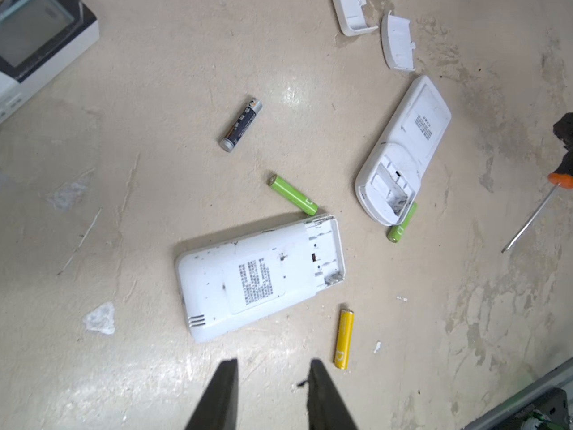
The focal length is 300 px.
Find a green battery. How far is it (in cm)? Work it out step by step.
Pixel: (284, 188)
Edge pixels: (270, 178), (316, 212)
Apparent span = sqrt((316 - 270)**2 + (212 - 178)**2) = 57 px
True span ~ 4.5 cm
Distance from the camera = focal length * true span / apparent span = 300 * 4.5 / 57 = 23.7 cm
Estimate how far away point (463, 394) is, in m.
0.327
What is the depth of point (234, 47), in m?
0.221
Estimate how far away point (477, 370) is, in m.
0.340
